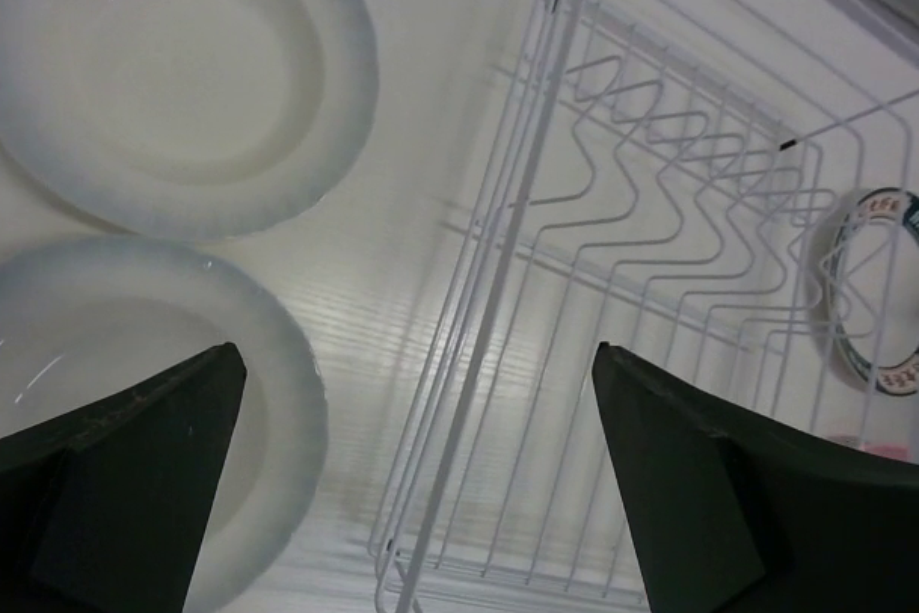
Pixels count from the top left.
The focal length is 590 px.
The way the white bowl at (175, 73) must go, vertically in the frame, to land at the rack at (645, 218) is down.
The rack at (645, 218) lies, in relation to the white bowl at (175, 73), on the right side of it in the image.
